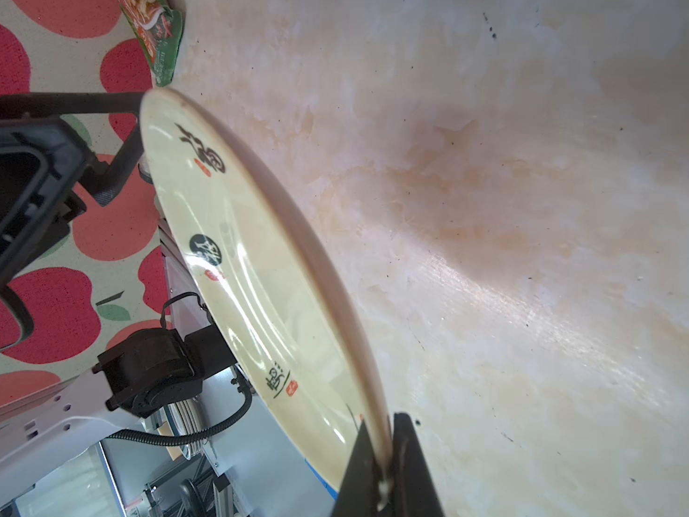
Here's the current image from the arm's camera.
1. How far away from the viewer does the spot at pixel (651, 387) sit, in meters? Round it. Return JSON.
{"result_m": 0.13}
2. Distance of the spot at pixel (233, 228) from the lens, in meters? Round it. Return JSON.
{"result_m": 0.16}
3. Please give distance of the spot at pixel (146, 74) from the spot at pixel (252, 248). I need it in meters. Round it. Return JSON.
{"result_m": 0.55}
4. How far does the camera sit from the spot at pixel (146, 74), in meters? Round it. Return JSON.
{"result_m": 0.55}
